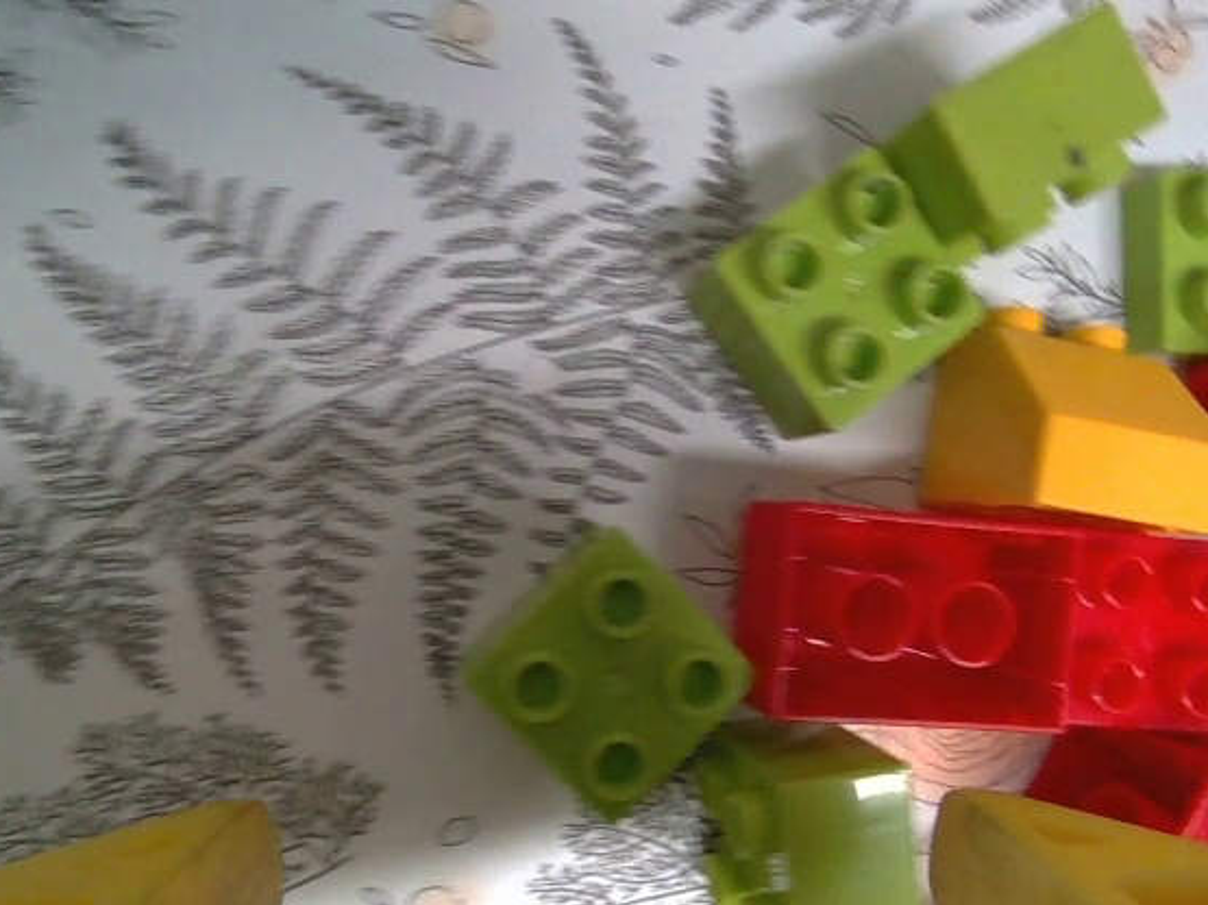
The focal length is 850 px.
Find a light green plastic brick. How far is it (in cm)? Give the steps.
Location: (1198, 227)
Endpoints: (1200, 170), (1200, 353)
Span in pixels = 353 - 170 = 183 px
Physical span ~ 3.2 cm
Depth = focal length * physical span / span in pixels = 850 * 3.2 / 183 = 14.9 cm
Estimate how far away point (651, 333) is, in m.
0.14
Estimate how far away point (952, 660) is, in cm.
12.8
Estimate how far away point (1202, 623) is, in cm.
13.5
